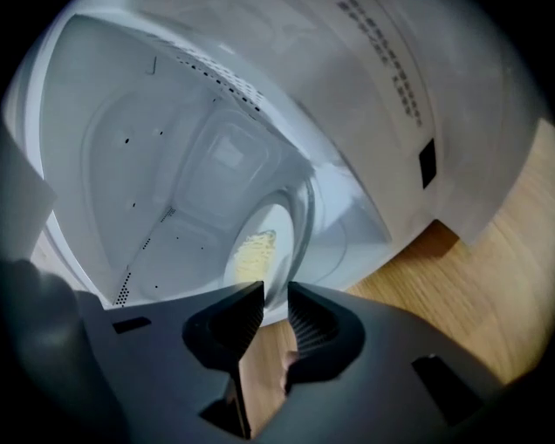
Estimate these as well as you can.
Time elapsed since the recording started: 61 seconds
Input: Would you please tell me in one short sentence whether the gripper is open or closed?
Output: The gripper is nearly closed, with a small gap between its fingertips.
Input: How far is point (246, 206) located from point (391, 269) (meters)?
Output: 0.263 m
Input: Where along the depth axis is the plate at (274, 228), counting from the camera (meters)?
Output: 0.153 m
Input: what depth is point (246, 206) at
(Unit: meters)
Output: 0.278 m
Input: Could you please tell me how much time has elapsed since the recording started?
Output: 61 seconds
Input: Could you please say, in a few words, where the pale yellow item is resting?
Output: Inside the microwave, on a white plate
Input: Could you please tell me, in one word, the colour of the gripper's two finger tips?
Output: Black
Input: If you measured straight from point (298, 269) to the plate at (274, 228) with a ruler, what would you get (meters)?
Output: 0.055 m
